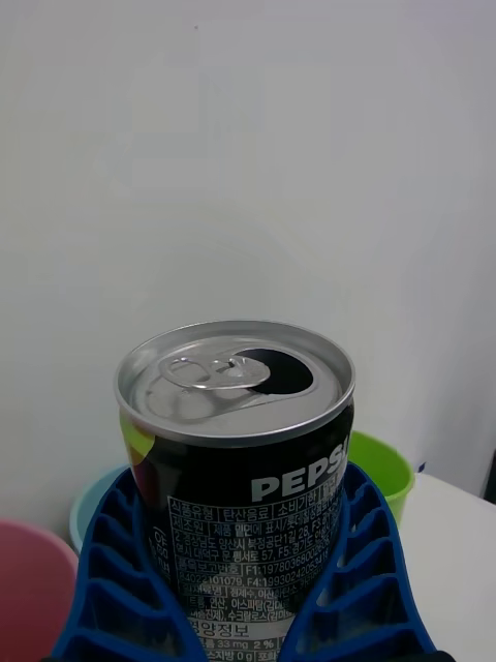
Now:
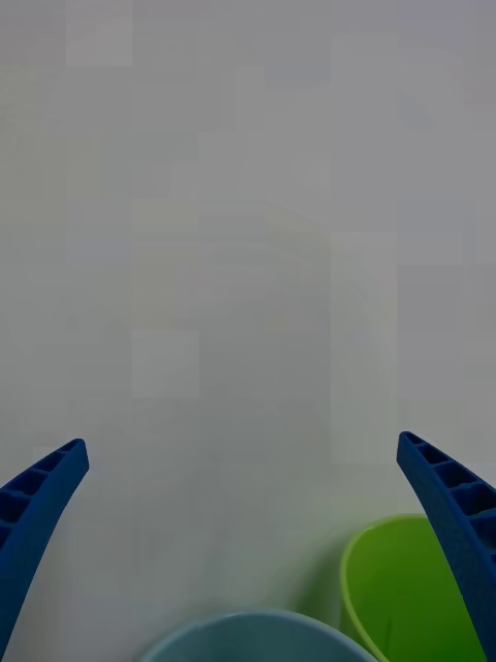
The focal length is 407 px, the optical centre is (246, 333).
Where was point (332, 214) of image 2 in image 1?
[255, 199]
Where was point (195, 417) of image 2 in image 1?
[160, 313]
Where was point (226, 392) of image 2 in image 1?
[180, 301]
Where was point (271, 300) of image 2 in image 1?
[212, 247]
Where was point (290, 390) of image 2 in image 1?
[222, 311]
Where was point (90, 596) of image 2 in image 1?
[84, 419]
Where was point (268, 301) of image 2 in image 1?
[210, 247]
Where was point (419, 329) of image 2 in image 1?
[314, 290]
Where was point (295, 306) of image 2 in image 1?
[228, 254]
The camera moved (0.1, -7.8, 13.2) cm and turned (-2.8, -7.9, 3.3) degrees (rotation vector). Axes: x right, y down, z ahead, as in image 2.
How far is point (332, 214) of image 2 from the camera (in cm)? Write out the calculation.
Same point in image 1: (255, 199)
Lens distortion: small
Corrected for the turn = (255, 199) rotated by (2.8, 7.9, -3.3) degrees = (304, 173)
Parallax in y = 173 - 214 = -41 px
Pixels from centre = 173 - 333 = -160 px
Depth = (focal length * move down - pixels from centre * move ahead) / parallax = (407 * (-7.8) - (-160) * 13.2) / (-41) = (-3174.6 - (-2112)) / (-41) = -1062.6 / (-41) = 25.9 cm
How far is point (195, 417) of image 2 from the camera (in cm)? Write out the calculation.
Same point in image 1: (160, 313)
Lens distortion: small
Corrected for the turn = (160, 313) rotated by (2.8, 7.9, -3.3) degrees = (216, 297)
Parallax in y = 297 - 417 = -120 px
Pixels from centre = 297 - 333 = -36 px
Depth = (focal length * move down - pixels from centre * move ahead) / parallax = (407 * (-7.8) - (-36) * 13.2) / (-120) = (-3174.6 - (-475.2)) / (-120) = -2699.4 / (-120) = 22.5 cm
